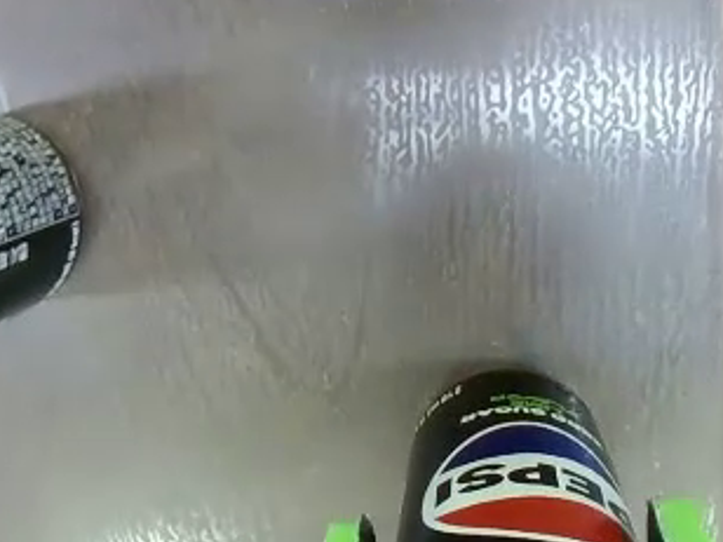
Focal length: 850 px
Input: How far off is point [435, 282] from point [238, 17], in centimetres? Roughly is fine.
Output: 8 centimetres
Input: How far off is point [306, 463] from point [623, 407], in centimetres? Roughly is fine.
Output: 9 centimetres
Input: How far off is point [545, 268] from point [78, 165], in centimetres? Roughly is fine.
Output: 13 centimetres
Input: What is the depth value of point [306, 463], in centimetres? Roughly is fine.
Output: 23 centimetres
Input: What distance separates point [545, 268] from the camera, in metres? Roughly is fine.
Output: 0.21 metres
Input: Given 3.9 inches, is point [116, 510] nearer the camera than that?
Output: no
